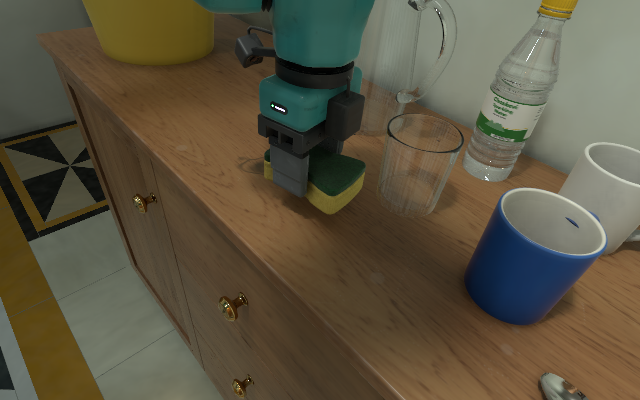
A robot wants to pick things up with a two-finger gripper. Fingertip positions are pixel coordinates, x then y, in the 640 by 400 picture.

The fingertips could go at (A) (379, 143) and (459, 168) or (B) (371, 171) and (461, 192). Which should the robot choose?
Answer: A

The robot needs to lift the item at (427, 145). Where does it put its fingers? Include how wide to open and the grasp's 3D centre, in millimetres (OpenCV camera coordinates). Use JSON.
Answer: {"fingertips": [[378, 145], [460, 166]], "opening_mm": 90, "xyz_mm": [108, -48, 411]}

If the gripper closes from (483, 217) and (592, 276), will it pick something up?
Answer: Yes

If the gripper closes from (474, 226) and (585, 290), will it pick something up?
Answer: Yes

